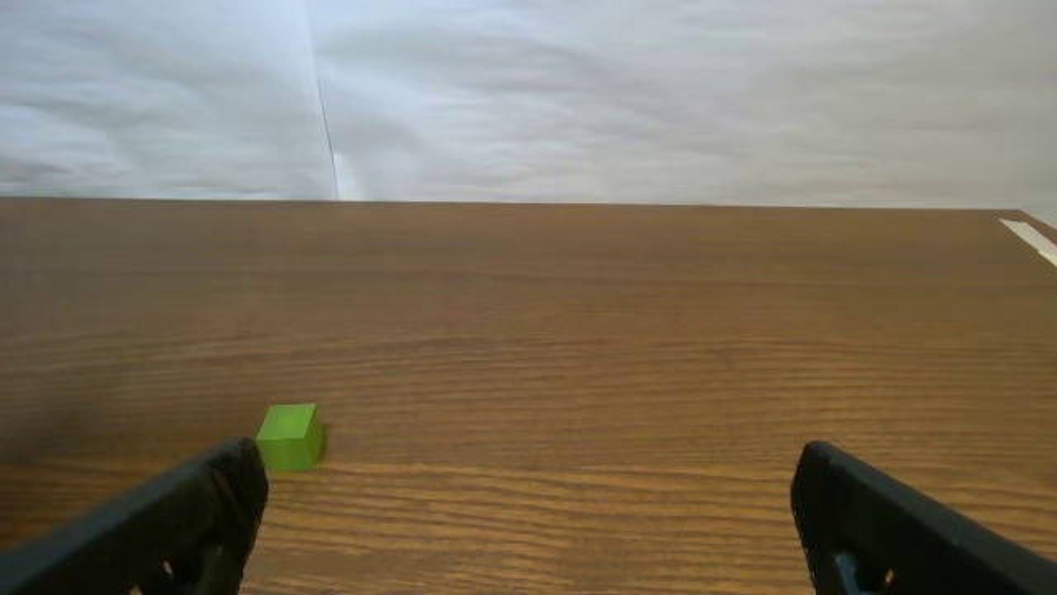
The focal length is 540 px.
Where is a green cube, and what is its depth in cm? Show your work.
Pixel: (289, 437)
Endpoints: (289, 405), (289, 470)
Span in pixels = 470 - 405 = 65 px
Actual span ≈ 3.6 cm
Distance = focal length · actual span / span in pixels = 540 · 3.6 / 65 = 29.9 cm
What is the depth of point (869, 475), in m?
0.079
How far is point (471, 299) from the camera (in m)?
0.458
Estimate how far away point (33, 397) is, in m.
0.356
